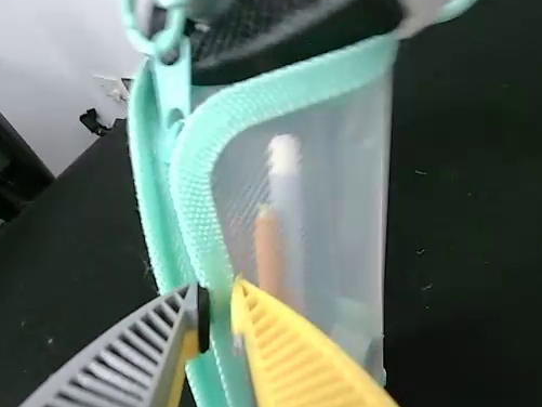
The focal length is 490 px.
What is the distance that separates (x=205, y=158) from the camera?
14.0 centimetres

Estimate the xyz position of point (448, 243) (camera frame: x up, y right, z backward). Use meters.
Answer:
(-0.027, 0.121, -0.343)

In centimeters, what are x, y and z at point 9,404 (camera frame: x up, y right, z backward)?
(-19.3, -25.2, -45.1)

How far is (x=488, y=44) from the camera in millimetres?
462

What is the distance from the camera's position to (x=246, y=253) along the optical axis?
16.8 cm

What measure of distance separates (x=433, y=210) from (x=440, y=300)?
77 mm

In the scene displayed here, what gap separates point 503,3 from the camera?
492 millimetres

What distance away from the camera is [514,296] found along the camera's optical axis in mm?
295

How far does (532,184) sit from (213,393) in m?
0.271

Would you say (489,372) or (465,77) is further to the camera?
(465,77)

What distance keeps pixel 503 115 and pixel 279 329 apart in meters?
0.346

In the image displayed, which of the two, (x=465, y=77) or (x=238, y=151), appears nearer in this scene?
(x=238, y=151)

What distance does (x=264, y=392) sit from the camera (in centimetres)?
9.8

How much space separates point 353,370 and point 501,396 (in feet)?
0.671

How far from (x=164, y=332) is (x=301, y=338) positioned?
1.30 inches

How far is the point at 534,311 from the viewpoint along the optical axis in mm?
284

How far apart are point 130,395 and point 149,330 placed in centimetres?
2.6

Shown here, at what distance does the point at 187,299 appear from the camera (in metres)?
0.134

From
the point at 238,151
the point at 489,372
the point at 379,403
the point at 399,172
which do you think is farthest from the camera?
the point at 399,172

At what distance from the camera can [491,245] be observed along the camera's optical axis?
0.325 meters

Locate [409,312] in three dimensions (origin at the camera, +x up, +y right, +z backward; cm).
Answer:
(-7.1, 9.0, -32.1)

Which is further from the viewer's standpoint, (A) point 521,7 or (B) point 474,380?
(A) point 521,7

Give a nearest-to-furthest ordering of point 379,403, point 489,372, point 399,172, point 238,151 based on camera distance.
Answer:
point 379,403
point 238,151
point 489,372
point 399,172
